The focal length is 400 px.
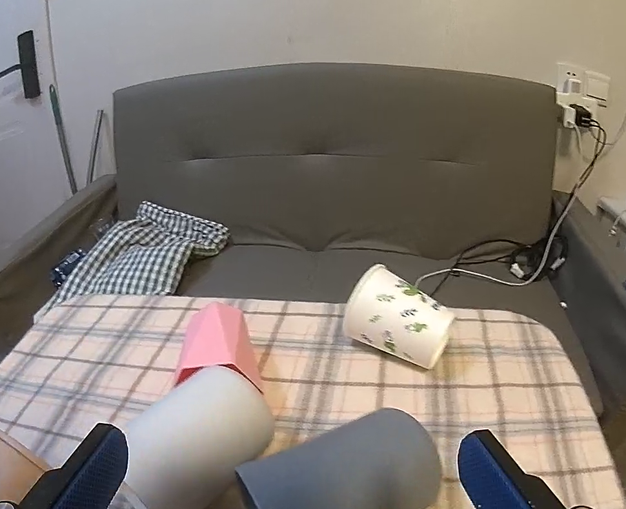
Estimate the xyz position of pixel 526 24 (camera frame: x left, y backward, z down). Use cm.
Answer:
(-53.5, -77.9, -60.1)

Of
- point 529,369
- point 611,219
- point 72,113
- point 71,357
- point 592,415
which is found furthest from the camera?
point 72,113

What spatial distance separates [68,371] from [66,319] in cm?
10.1

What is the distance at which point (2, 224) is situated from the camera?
1.360 meters

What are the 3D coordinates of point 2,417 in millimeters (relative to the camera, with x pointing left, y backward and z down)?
(287, -261, 139)

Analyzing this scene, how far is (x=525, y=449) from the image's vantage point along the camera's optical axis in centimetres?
24.1

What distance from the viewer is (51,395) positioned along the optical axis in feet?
0.959

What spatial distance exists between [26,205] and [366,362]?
5.105 ft

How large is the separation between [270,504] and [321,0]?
103.2cm

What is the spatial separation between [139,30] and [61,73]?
1.104 feet

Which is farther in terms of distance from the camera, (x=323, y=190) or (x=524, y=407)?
(x=323, y=190)

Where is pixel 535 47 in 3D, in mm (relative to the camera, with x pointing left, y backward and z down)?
(-561, -800, -548)

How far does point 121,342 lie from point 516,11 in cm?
108.3

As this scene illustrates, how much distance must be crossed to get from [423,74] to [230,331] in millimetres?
770

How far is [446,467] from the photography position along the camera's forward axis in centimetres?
23.6

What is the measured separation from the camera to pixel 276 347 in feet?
1.176

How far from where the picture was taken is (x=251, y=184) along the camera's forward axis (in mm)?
965

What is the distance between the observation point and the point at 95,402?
0.289 metres

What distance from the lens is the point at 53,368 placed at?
0.324 metres

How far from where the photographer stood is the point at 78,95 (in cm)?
105.6

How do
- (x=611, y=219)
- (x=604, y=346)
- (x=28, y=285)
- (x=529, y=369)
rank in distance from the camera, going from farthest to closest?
(x=611, y=219) > (x=28, y=285) > (x=604, y=346) > (x=529, y=369)

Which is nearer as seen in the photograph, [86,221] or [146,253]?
[146,253]

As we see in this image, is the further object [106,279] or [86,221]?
[86,221]
